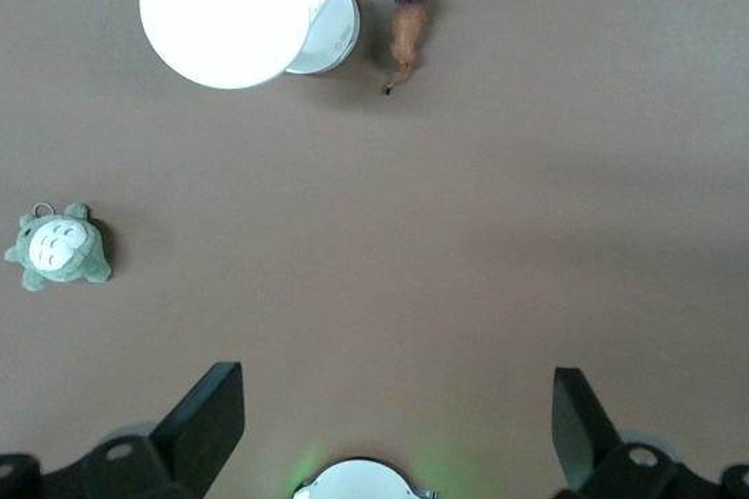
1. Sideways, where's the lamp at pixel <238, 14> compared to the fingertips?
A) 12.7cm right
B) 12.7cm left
B
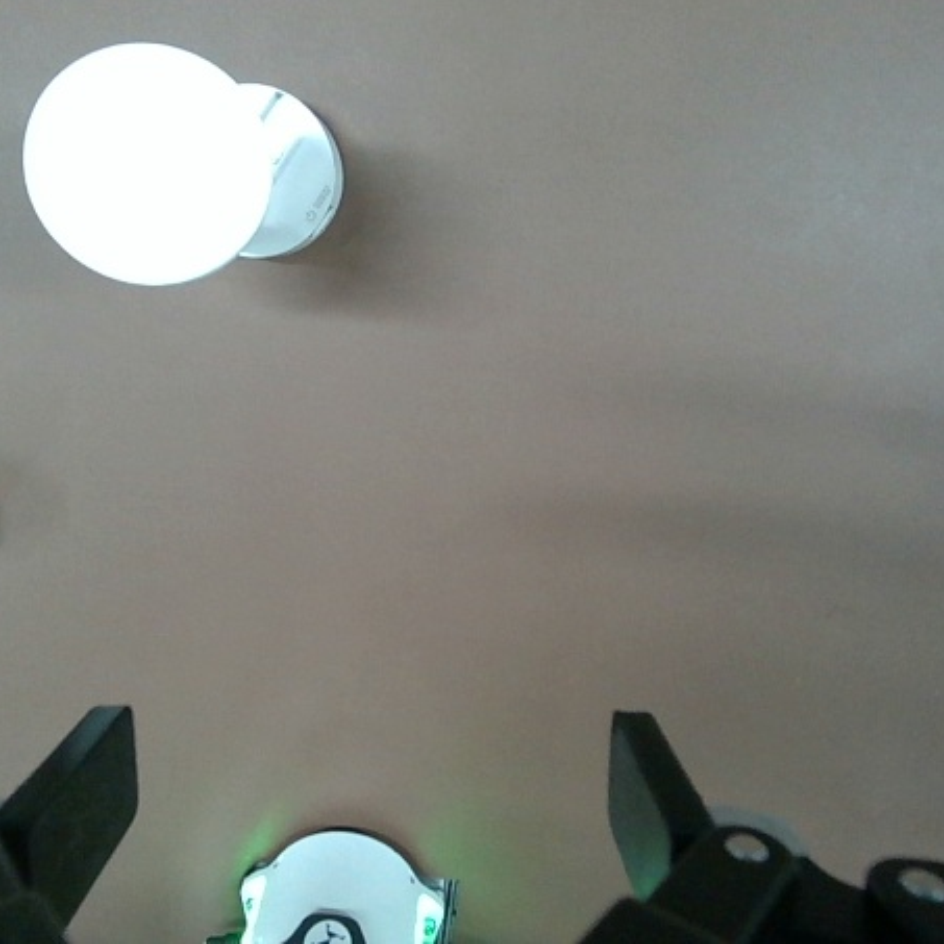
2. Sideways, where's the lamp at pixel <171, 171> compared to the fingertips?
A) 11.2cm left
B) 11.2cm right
A
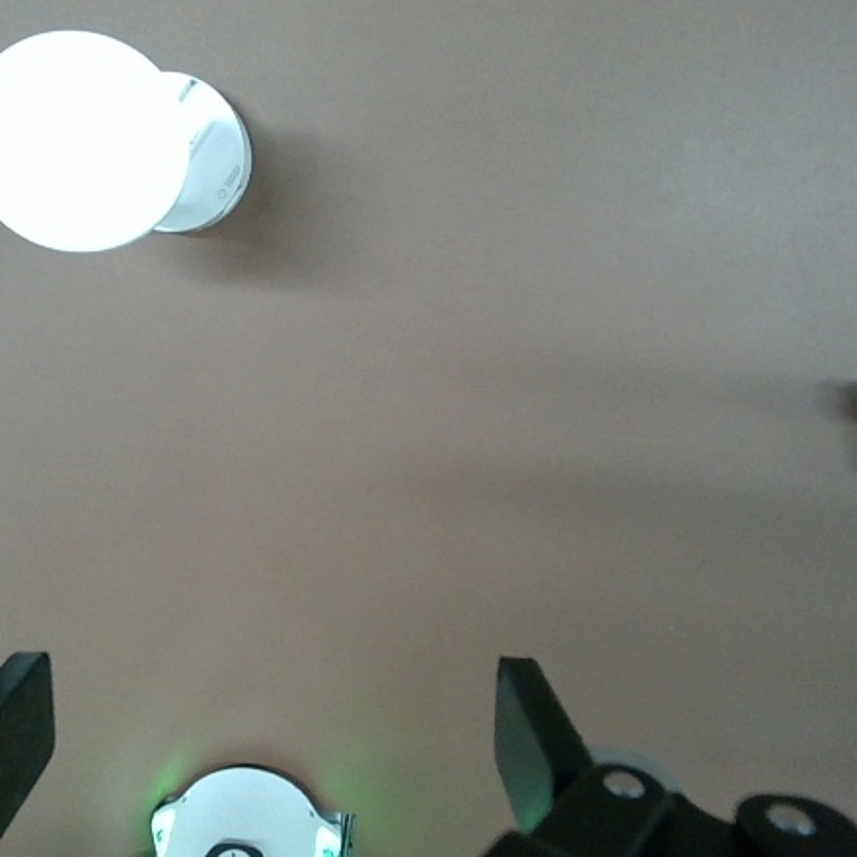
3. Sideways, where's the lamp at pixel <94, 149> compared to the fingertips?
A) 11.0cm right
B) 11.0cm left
B
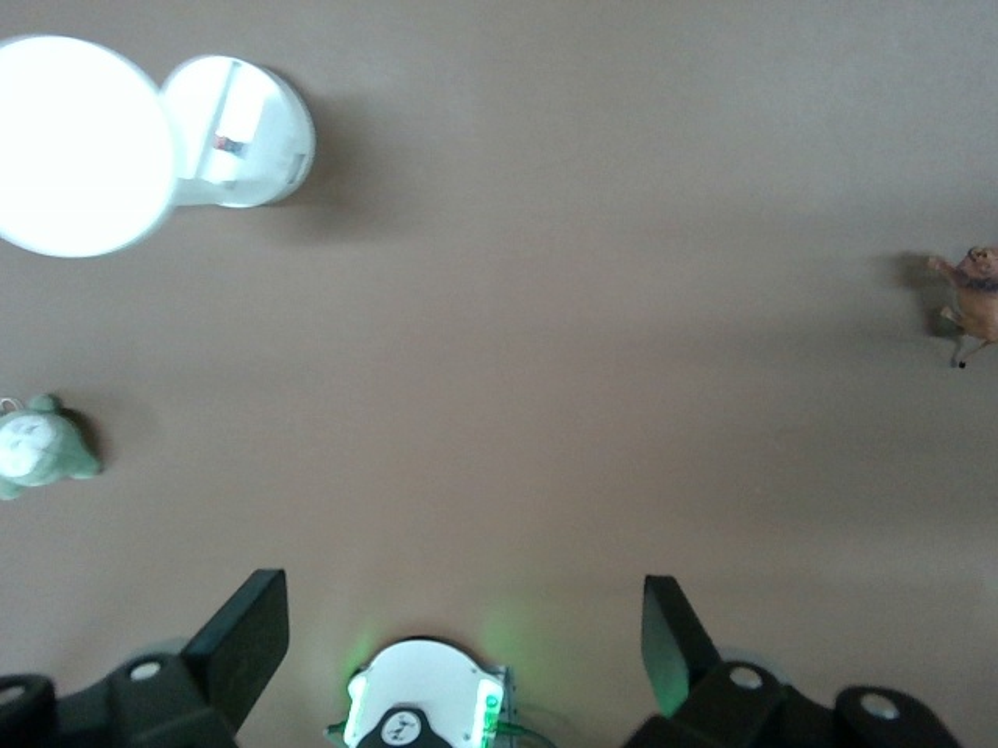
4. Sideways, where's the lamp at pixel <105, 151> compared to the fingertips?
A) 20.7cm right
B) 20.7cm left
B
